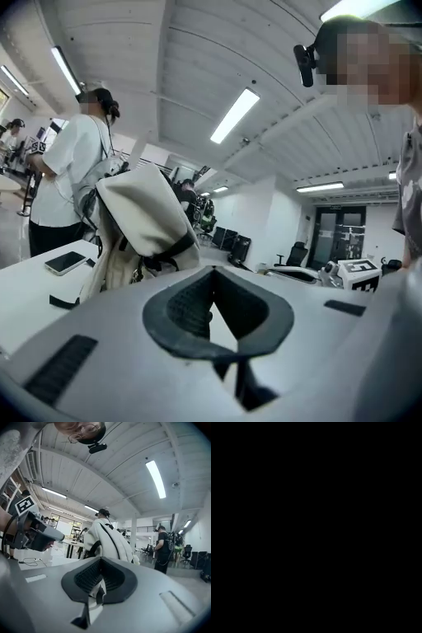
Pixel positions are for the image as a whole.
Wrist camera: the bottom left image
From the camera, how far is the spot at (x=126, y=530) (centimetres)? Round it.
302
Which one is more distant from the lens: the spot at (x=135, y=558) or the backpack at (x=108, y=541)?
spot at (x=135, y=558)
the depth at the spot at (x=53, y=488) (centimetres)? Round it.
210
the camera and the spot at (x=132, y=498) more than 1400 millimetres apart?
yes
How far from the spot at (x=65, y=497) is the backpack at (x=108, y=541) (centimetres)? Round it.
319
